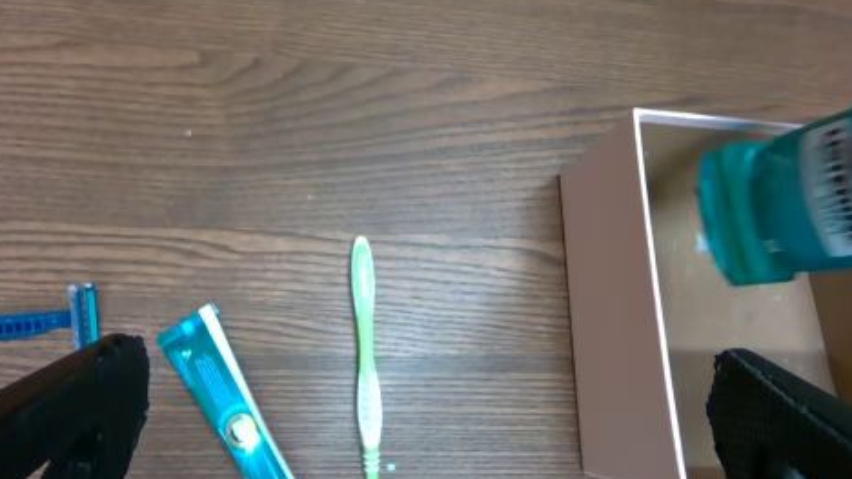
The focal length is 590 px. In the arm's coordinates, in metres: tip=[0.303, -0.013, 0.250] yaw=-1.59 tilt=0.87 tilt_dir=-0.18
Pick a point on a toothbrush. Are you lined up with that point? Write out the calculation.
Toothbrush: pixel (370, 407)
Spot straight below the gripper: (333, 398)
Offset right in the picture ~ 0.020 m
Offset up in the picture ~ -0.004 m
Picture right, in the arm's axes = (cos(yaw), sin(yaw)) = (cos(-1.59), sin(-1.59)) = (-0.019, -1.000)
Picture up, in the arm's axes = (-sin(yaw), cos(yaw)) = (1.000, -0.019)
Move = offset right * picture right + offset up * picture up = 0.020 * (-0.019, -1.000) + (-0.004) * (1.000, -0.019) = (-0.004, -0.020) m
Target = tip + move = (0.303, -0.013) + (-0.004, -0.020) = (0.299, -0.033) m
Length of the move = sqrt((-0.004)**2 + (-0.020)**2) = 0.02040 m
Lined up (within 0.02 m)? 0.02040 >= 0.02, so no
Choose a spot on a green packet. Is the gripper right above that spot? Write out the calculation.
Green packet: pixel (195, 346)
Spot straight below the gripper: (333, 398)
Offset right in the picture ~ -0.077 m
Offset up in the picture ~ 0.026 m
Picture right, in the arm's axes = (cos(yaw), sin(yaw)) = (cos(-1.59), sin(-1.59)) = (-0.019, -1.000)
Picture up, in the arm's axes = (-sin(yaw), cos(yaw)) = (1.000, -0.019)
Move = offset right * picture right + offset up * picture up = -0.077 * (-0.019, -1.000) + 0.026 * (1.000, -0.019) = (0.027, 0.077) m
Target = tip + move = (0.303, -0.013) + (0.027, 0.077) = (0.330, 0.064) m
Length of the move = sqrt(0.027**2 + 0.077**2) = 0.082 m
Lined up (within 0.02 m)? 0.082 >= 0.02, so no
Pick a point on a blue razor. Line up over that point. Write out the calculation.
Blue razor: pixel (17, 325)
Spot straight below the gripper: (333, 398)
Offset right in the picture ~ -0.170 m
Offset up in the picture ~ 0.034 m
Picture right, in the arm's axes = (cos(yaw), sin(yaw)) = (cos(-1.59), sin(-1.59)) = (-0.019, -1.000)
Picture up, in the arm's axes = (-sin(yaw), cos(yaw)) = (1.000, -0.019)
Move = offset right * picture right + offset up * picture up = -0.170 * (-0.019, -1.000) + 0.034 * (1.000, -0.019) = (0.037, 0.169) m
Target = tip + move = (0.303, -0.013) + (0.037, 0.169) = (0.340, 0.156) m
Length of the move = sqrt(0.037**2 + 0.169**2) = 0.173 m
Lined up already (within 0.02 m)? 0.173 >= 0.02, so no
